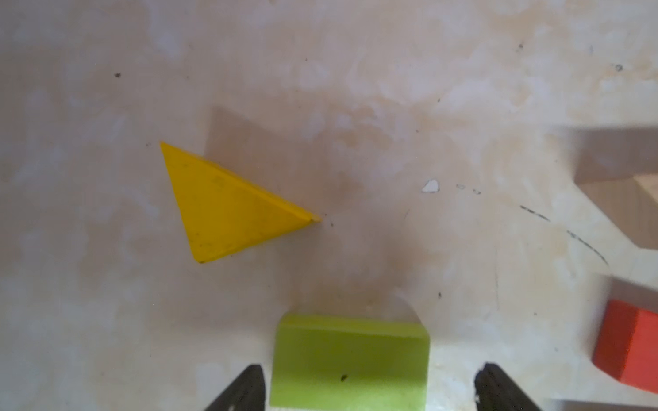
(1) Estimate depth: the spot at pixel [607, 237].
Solution: 11.7 cm
(2) the camera and the lime block at [350, 365] more than 20 cm apart? Return a boolean.
Solution: false
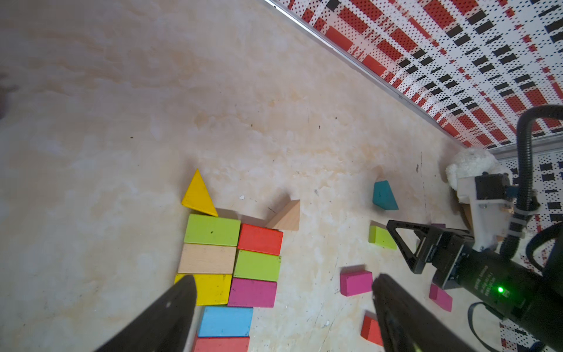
(3) Estimate depth: the wood wedge at [286, 218].
Solution: 26.6 cm
(4) the camera and the yellow wedge at [198, 195] more than 40 cm apart? Return a boolean.
Solution: false
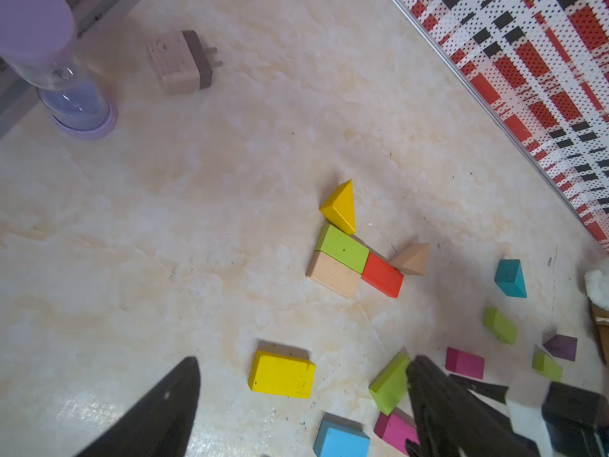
(5) Estimate depth: the beige plug at [182, 63].
Solution: 22.5 cm
(6) the camera and the lilac hourglass at [53, 75] more than 10 cm apart? Return a boolean.
Solution: true
